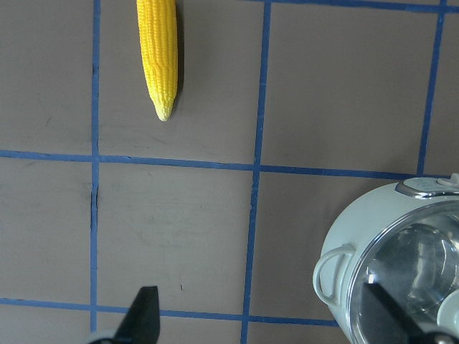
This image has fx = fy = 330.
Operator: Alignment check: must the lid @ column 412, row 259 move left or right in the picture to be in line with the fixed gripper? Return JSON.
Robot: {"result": "left"}
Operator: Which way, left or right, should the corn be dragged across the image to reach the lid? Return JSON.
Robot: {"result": "right"}
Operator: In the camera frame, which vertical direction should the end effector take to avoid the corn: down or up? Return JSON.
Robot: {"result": "down"}
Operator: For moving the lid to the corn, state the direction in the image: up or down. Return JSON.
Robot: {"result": "up"}
